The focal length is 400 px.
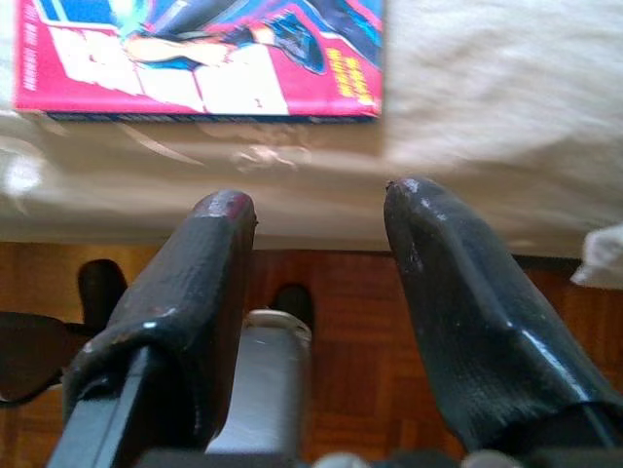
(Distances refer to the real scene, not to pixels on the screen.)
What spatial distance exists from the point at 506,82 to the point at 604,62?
50 mm

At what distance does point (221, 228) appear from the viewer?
71 mm

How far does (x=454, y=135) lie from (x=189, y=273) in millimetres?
191

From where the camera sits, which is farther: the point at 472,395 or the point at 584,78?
the point at 584,78

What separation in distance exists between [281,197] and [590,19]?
191 millimetres

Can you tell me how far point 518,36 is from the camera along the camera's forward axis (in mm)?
204

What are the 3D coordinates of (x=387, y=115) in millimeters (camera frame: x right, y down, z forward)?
(44, -63, 212)

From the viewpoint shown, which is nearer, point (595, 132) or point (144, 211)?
point (595, 132)

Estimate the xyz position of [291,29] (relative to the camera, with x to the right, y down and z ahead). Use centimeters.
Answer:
(-0.9, -10.9, 20.9)

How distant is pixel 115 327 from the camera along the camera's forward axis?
6.0 cm

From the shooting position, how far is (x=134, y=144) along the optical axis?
22.4 cm

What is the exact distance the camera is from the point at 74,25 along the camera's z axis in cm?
21.3

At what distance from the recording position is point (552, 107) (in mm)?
206

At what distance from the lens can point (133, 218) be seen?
0.259 m

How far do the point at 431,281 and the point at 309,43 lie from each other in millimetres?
178

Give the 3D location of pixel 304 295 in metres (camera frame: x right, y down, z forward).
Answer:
(-0.007, 0.111, 0.667)

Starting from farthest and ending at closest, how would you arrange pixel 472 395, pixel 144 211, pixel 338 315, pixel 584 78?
pixel 338 315, pixel 144 211, pixel 584 78, pixel 472 395

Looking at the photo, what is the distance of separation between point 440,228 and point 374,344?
2.162 feet

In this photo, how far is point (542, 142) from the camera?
21.3cm

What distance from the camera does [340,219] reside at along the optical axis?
0.825ft

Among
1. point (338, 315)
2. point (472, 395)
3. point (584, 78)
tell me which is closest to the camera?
point (472, 395)
